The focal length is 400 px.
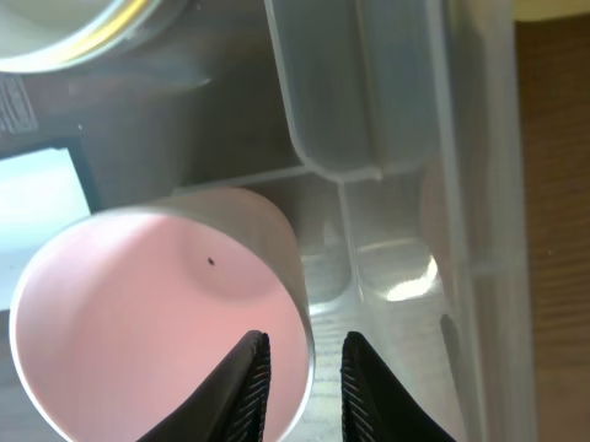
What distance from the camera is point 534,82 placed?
6.45 inches

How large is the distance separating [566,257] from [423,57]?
0.113 metres

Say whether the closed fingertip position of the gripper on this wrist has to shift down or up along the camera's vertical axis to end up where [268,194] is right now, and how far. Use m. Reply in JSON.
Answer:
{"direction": "up", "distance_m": 0.046}

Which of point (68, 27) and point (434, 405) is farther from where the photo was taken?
point (434, 405)

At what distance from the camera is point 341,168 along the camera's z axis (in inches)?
7.01

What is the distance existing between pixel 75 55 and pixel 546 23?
173 mm

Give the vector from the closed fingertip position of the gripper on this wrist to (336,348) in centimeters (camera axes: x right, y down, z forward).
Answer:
(2.0, 3.0, 10.6)

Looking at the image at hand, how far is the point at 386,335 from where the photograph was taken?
0.198 metres

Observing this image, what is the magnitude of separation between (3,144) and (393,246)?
0.186 metres

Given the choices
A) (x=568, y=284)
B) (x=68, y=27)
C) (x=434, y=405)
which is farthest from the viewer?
(x=434, y=405)

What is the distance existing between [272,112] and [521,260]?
5.25 inches

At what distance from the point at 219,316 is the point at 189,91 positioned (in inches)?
3.90

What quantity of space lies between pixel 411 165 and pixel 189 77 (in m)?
0.104

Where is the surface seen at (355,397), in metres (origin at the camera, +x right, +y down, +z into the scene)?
(0.012, 0.033, 0.075)

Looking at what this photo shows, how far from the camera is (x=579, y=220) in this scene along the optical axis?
0.177 meters

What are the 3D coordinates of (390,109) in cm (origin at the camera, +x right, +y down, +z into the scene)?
(4.1, -4.8, 17.0)

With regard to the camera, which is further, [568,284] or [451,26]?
[568,284]

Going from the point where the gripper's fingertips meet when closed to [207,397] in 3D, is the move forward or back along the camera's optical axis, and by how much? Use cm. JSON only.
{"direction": "back", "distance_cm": 2.8}

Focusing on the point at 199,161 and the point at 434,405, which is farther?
the point at 434,405

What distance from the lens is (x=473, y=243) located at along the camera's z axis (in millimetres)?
183

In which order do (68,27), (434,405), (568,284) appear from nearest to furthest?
(68,27), (568,284), (434,405)

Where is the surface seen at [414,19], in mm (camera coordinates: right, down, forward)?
(49, -82, 160)

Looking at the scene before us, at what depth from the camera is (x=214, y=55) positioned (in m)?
0.169

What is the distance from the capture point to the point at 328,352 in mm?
202

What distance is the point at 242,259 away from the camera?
0.181m

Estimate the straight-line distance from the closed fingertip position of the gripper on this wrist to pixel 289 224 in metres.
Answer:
0.094

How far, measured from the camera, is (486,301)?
0.621 feet
